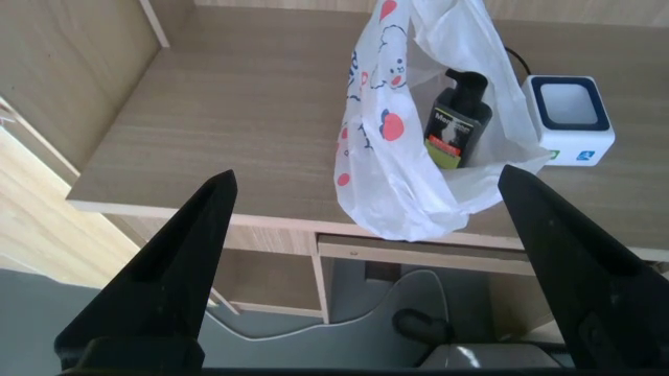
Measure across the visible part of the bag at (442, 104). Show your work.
Physical span ≈ 24.3 cm
Endpoints: (337, 149), (513, 75)
Apparent span = sqrt((513 - 337)^2 + (149 - 75)^2) = 191 px
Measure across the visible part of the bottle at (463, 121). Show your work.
Physical span ≈ 6.1 cm
Endpoints: (432, 110), (483, 129)
Apparent span = sqrt((483 - 432)^2 + (129 - 110)^2) = 54 px
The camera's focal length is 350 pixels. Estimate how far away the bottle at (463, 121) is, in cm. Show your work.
Distance = focal length * physical span / apparent span = 350 * 6.1 / 54 = 39.5 cm
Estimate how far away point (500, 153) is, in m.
0.441
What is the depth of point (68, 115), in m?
0.464
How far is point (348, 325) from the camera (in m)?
1.024
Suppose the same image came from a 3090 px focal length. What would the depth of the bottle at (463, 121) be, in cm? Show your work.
Distance = focal length * physical span / apparent span = 3090 * 6.1 / 54 = 349.1 cm
